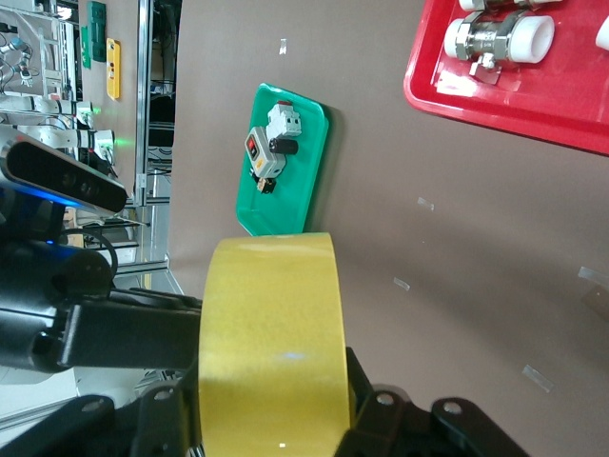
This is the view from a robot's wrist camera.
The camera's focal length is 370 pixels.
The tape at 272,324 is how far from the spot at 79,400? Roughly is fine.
roughly 6 centimeters

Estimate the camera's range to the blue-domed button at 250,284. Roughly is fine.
I don't see any blue-domed button in this image.

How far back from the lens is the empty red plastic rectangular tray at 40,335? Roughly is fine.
The camera can't see the empty red plastic rectangular tray from here.

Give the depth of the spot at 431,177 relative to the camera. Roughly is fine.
roughly 50 centimeters

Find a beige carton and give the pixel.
I can't spot any beige carton.

